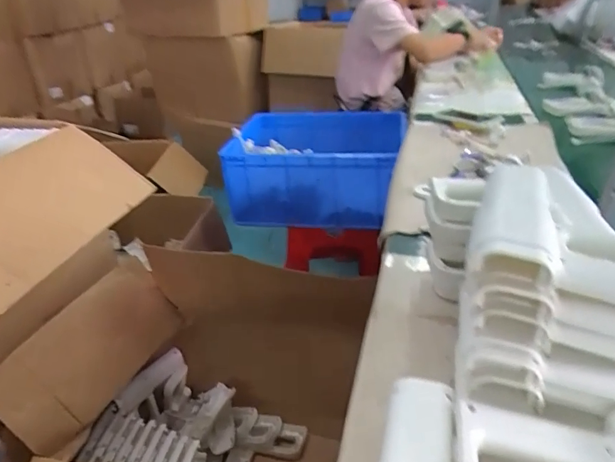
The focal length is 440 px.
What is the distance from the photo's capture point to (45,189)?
0.923 metres

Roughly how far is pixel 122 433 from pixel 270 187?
2.354 ft

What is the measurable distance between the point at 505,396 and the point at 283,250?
3.604ft

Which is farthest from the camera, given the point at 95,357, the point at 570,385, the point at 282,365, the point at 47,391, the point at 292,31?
the point at 292,31

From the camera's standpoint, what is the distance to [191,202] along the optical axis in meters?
1.624

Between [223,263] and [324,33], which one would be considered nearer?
[223,263]

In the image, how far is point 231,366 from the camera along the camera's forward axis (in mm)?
1271

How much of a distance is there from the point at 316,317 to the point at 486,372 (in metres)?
0.707

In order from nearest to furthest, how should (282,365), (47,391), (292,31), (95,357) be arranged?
(47,391) → (95,357) → (282,365) → (292,31)

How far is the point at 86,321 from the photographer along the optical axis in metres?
0.926

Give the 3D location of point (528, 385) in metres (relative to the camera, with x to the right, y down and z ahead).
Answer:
(0.188, 0.131, 0.375)

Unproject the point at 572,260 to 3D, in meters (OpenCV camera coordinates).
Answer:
(0.210, 0.024, 0.350)

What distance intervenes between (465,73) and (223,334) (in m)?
1.319

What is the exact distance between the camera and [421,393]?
414mm

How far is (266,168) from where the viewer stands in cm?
124.3

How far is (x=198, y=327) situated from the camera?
122.6 cm

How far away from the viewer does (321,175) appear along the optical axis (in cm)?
122.3

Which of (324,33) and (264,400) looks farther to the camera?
(324,33)

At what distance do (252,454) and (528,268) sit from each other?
1085mm

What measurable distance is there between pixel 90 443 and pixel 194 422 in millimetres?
247

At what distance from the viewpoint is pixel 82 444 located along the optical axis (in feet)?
2.966

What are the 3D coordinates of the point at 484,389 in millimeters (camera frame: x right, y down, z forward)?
(159, 142, 397)

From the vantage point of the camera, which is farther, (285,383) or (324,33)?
(324,33)
